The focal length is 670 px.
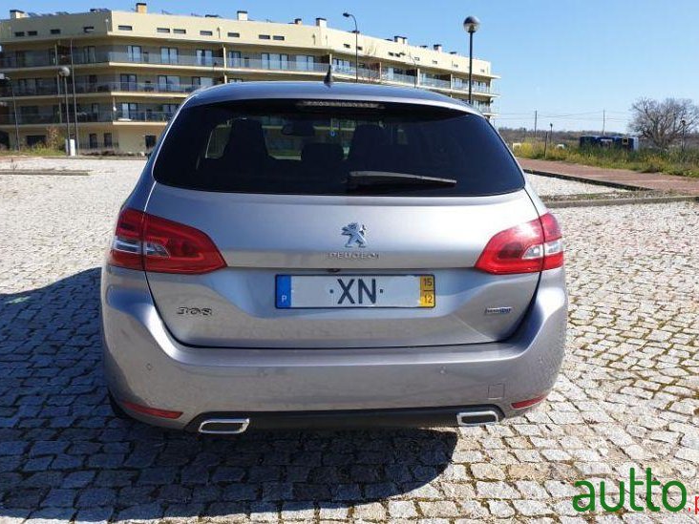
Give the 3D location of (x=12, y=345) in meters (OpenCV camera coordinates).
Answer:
(-2.42, 0.60, 4.78)

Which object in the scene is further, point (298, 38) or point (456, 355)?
point (298, 38)

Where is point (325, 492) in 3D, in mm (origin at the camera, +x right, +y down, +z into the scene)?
(-105, 991, 2871)

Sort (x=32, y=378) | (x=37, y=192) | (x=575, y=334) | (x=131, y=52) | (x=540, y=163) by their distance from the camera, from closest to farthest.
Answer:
(x=32, y=378) < (x=575, y=334) < (x=37, y=192) < (x=540, y=163) < (x=131, y=52)

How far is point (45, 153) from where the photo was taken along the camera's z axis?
42097mm

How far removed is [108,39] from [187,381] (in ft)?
239

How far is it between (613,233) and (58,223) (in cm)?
898

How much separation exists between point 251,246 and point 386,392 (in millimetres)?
751

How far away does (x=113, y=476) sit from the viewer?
2983 millimetres

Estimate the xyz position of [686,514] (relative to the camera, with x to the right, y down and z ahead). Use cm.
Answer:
(138, 104, 274)

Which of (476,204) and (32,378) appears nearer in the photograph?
(476,204)

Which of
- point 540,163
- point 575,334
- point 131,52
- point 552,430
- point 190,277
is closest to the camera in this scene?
point 190,277

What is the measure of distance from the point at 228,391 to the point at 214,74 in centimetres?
7348

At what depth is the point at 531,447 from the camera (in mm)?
3294

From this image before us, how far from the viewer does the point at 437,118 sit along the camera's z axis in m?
2.96

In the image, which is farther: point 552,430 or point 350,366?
point 552,430

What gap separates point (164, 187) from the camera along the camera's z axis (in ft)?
8.53

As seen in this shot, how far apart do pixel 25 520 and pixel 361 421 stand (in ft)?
4.56

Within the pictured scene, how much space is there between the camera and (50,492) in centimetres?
283

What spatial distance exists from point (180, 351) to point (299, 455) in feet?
3.27

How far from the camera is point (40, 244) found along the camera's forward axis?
29.8 ft

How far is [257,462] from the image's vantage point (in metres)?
3.14

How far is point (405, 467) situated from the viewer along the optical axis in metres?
3.11
